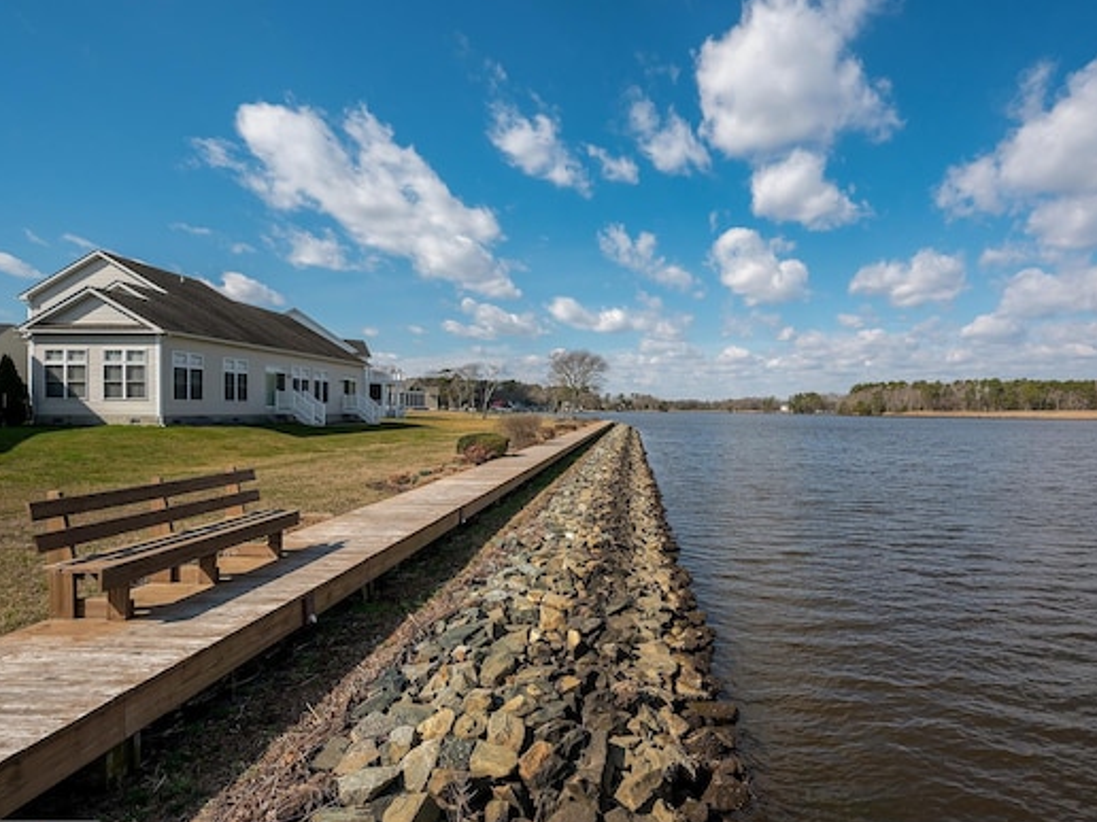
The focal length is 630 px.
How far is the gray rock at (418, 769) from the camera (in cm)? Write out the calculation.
Opposite edges: (434, 739), (408, 791)
Actual span ~ 32.0 cm
Span in pixels = sqrt((434 - 408)**2 + (791 - 739)**2) = 58 px
Depth = focal length * actual span / span in pixels = 630 * 32.0 / 58 = 347.6 cm
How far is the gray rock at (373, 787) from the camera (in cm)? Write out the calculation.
Opposite edges: (336, 796), (400, 769)
Actual span ~ 36.3 cm
Span in pixels = sqrt((400 - 336)**2 + (796 - 769)**2) = 69 px
Depth = focal length * actual span / span in pixels = 630 * 36.3 / 69 = 331.4 cm
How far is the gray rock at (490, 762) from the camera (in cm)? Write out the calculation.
Opposite edges: (469, 761), (518, 761)
Actual span ~ 28.1 cm
Span in pixels = 518 - 469 = 49 px
Depth = focal length * actual span / span in pixels = 630 * 28.1 / 49 = 361.3 cm
